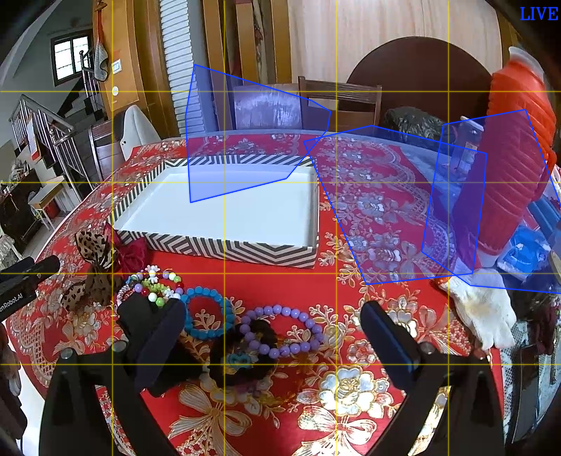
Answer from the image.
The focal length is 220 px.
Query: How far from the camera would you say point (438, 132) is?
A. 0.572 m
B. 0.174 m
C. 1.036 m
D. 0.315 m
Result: A
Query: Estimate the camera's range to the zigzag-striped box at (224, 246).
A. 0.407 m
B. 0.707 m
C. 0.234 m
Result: C
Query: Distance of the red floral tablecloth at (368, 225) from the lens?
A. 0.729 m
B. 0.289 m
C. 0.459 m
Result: B
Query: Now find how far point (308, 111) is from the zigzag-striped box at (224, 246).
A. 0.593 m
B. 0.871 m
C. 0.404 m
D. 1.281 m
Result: B
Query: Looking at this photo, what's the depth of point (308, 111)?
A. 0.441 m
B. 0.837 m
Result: B
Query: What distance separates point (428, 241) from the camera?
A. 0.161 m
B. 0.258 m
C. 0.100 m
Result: B
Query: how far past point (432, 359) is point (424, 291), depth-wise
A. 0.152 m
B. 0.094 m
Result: A
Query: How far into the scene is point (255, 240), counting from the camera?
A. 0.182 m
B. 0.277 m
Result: B
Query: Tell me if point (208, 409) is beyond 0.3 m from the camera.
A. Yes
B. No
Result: B
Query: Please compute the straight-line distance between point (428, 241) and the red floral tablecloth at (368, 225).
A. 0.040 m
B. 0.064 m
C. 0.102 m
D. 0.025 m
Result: C
